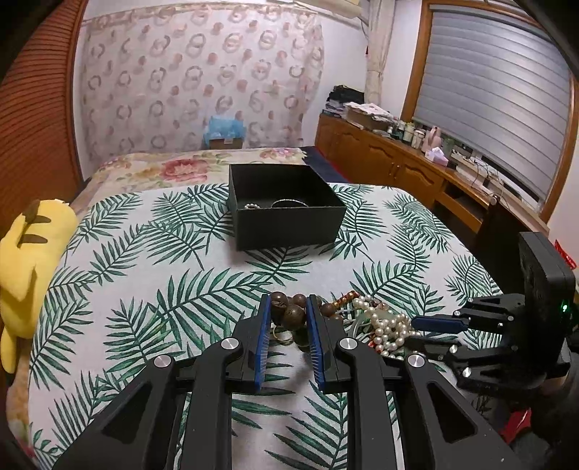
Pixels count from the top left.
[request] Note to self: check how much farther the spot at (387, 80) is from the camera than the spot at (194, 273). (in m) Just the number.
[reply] 1.36
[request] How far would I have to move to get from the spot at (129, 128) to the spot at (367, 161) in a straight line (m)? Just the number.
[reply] 2.12
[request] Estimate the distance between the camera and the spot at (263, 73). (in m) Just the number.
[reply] 1.59
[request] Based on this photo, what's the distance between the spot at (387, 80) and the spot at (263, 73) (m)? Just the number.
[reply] 1.21
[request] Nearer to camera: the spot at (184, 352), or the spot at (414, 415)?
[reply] spot at (414, 415)
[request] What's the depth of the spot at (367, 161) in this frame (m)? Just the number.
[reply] 1.63
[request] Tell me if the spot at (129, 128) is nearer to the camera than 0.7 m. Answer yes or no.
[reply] No
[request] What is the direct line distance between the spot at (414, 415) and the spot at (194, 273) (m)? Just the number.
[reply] 0.22
